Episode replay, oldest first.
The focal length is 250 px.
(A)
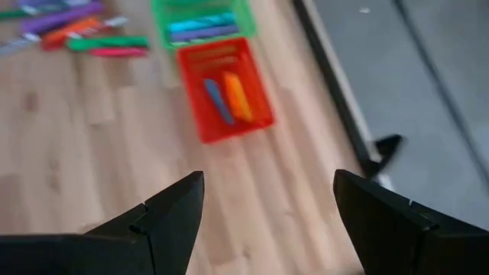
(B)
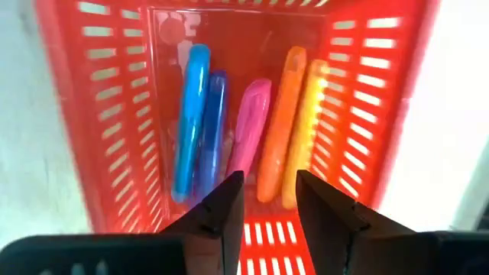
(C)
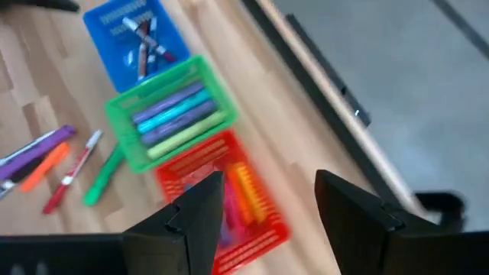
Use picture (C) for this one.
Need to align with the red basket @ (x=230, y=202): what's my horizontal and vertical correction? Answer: left: 0.04m, then down: 0.15m
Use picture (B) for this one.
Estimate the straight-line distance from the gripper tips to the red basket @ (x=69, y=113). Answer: 0.08m
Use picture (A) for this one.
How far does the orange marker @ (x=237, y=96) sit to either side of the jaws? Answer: left: 0.03m
